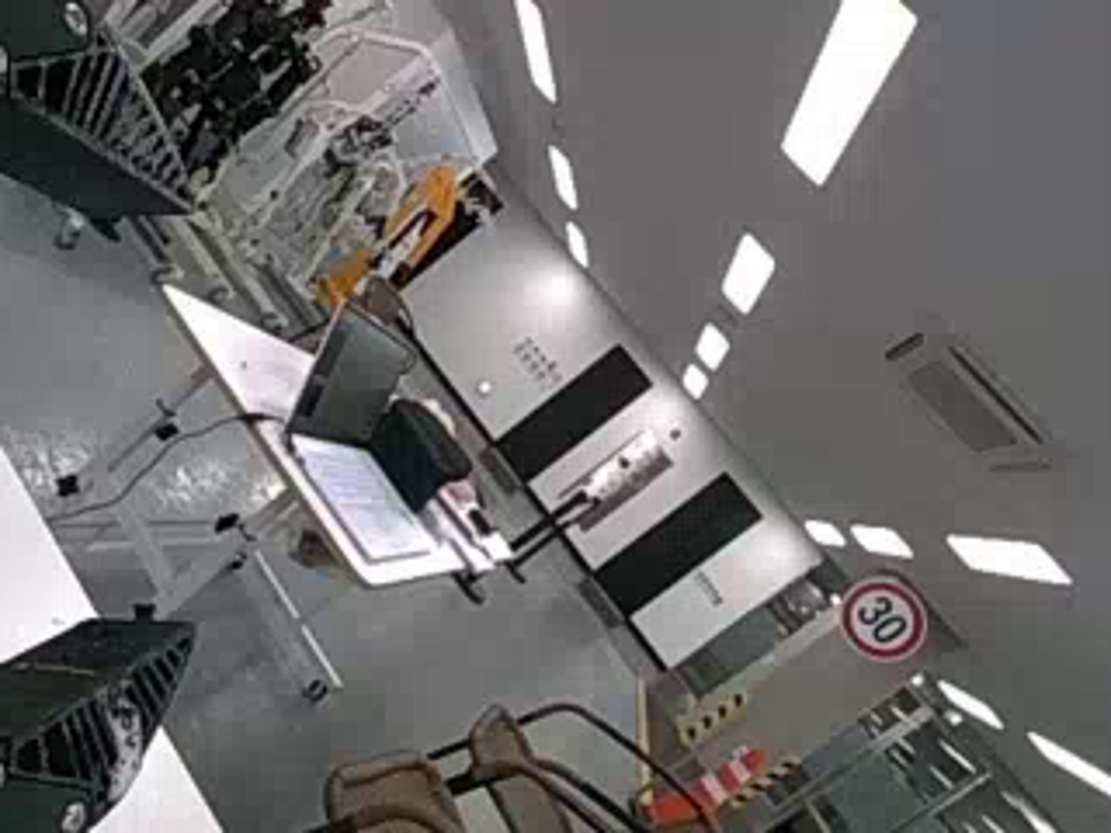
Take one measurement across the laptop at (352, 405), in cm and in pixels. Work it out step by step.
Real span ~ 38.9 cm
Edge pixels: (343, 307), (366, 552)
Span in the image = sqrt((366 - 343)**2 + (552 - 307)**2) = 246 px
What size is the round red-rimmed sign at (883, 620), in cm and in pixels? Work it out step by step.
Real span ~ 47.1 cm
Edge pixels: (883, 577), (883, 661)
Span in the image = 661 - 577 = 84 px
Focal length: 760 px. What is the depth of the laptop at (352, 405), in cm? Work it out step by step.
Distance from the camera = focal length * real span / span in the image = 760 * 38.9 / 246 = 120.2 cm
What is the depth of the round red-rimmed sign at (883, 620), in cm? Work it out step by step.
Distance from the camera = focal length * real span / span in the image = 760 * 47.1 / 84 = 426.1 cm
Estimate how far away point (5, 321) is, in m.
2.19
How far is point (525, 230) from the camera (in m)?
8.95
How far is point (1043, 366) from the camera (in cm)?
308.8
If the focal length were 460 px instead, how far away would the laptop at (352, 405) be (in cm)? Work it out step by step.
Distance from the camera = focal length * real span / span in the image = 460 * 38.9 / 246 = 72.7 cm
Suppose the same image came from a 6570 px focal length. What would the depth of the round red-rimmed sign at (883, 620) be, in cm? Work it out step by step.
Distance from the camera = focal length * real span / span in the image = 6570 * 47.1 / 84 = 3683.9 cm
